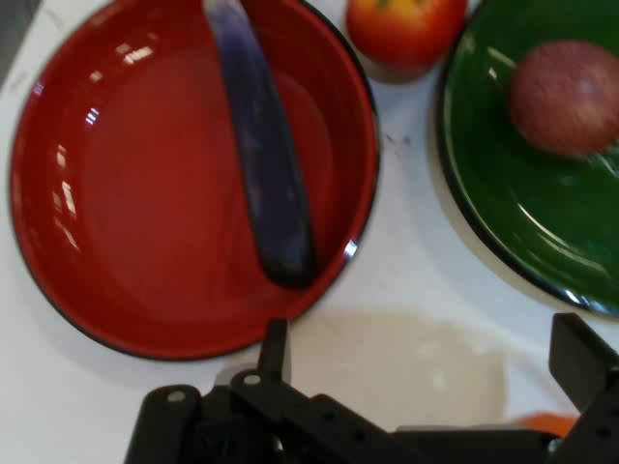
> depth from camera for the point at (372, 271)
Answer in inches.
14.0in
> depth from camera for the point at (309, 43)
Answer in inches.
14.2in
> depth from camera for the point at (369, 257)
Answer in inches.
14.1in
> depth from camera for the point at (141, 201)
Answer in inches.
15.5in
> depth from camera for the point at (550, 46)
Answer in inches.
11.8in
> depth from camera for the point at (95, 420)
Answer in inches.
14.8in
